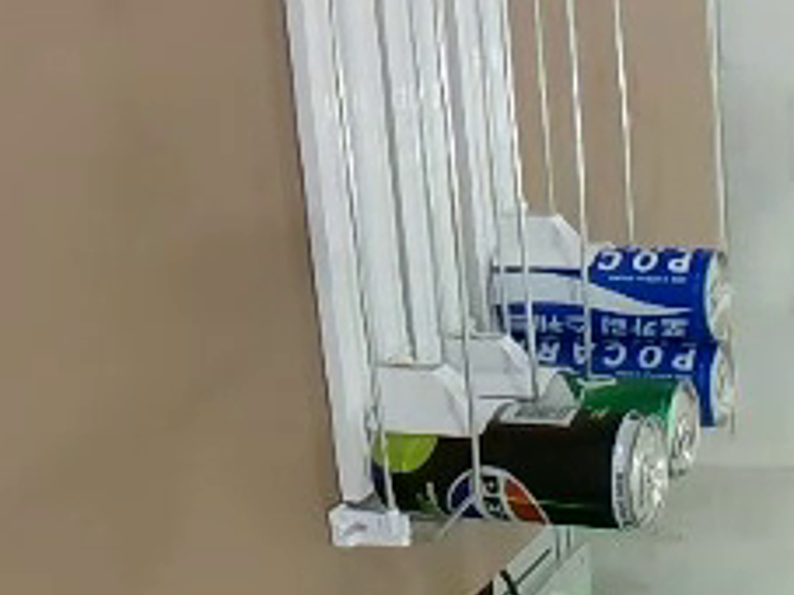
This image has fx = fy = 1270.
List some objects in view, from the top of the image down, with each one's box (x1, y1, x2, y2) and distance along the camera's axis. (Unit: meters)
1. blue and white can: [490, 245, 731, 343]; 0.707 m
2. blue and white can: [535, 336, 735, 427]; 0.694 m
3. green can: [567, 374, 703, 476]; 0.627 m
4. black and green can: [378, 402, 672, 528]; 0.565 m

